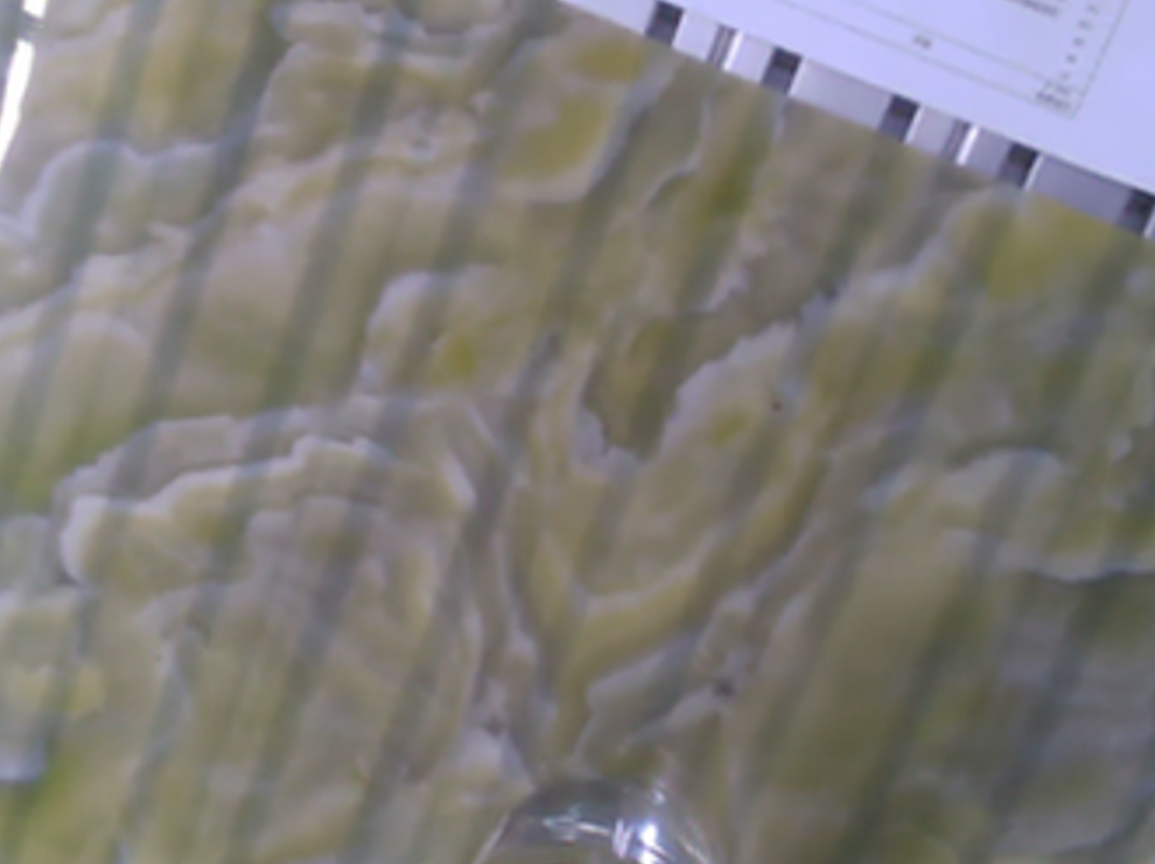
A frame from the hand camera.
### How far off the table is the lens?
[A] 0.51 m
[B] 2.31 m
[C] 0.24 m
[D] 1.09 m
[A]

